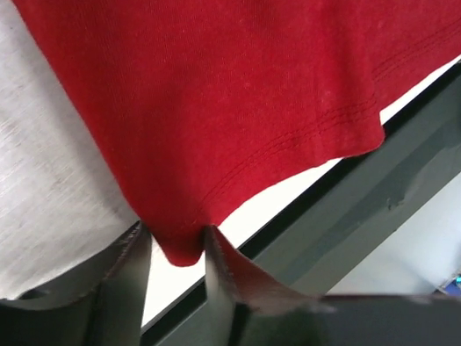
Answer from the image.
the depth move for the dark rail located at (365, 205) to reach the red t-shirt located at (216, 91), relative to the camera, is closer
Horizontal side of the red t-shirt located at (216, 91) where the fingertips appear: left
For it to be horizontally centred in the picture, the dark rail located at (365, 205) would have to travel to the left.
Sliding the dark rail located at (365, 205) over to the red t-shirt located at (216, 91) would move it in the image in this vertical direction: up.
